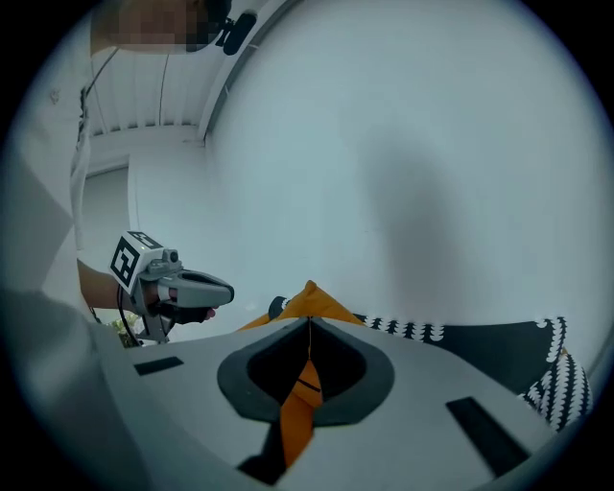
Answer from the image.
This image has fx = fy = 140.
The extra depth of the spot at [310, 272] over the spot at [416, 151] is 17.8 inches.
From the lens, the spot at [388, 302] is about 20.1 inches away.
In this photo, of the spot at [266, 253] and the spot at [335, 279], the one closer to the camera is the spot at [335, 279].
